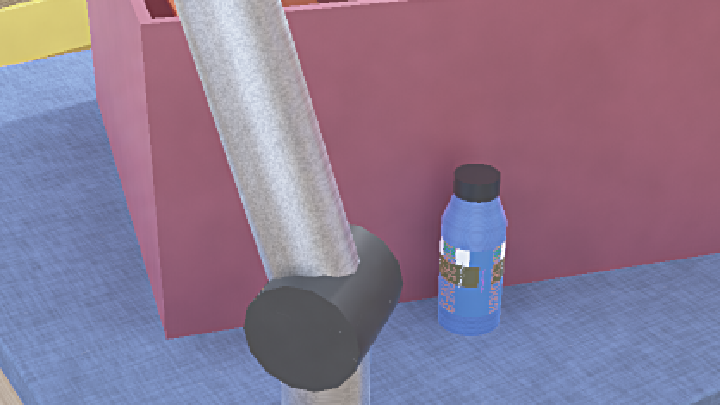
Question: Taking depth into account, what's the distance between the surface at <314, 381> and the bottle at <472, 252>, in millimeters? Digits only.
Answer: 215

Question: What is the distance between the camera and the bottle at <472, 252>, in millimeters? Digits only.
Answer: 828

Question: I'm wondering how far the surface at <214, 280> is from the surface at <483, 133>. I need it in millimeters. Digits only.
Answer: 201

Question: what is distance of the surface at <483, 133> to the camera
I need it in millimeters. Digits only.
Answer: 849

